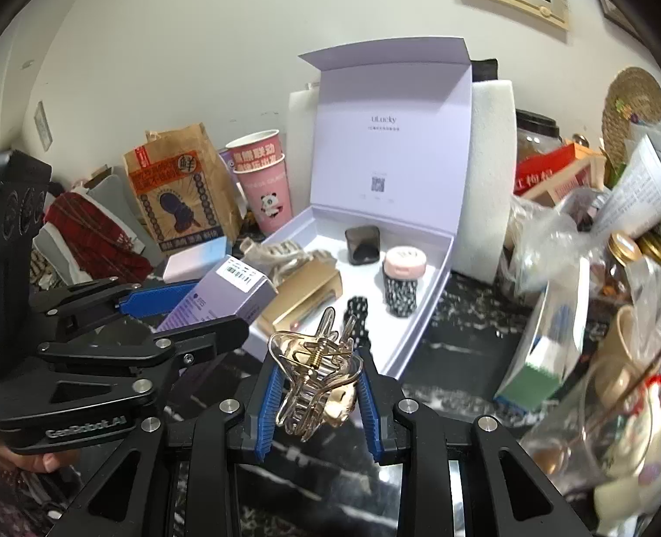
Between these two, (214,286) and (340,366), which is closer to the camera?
(340,366)

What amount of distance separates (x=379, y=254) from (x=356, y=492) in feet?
0.980

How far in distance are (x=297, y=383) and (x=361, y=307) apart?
7.21 inches

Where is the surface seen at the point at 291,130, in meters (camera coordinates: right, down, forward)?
(-0.062, -0.227, 0.397)

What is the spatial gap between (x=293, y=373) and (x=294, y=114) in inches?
16.14

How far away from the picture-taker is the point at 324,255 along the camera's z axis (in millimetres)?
359

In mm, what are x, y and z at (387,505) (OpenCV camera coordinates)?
(48, 184, 145)

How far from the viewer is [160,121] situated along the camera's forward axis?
67.0cm

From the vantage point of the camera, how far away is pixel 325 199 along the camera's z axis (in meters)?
0.393

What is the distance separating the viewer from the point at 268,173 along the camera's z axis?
1.267 feet

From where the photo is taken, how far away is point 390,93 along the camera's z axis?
0.291 metres

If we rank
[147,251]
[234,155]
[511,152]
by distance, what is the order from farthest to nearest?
[147,251]
[234,155]
[511,152]

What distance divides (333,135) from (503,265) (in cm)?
28.4

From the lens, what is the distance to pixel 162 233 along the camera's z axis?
16.62 inches

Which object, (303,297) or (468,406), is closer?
(468,406)

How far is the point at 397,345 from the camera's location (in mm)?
263

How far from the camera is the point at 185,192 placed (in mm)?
387
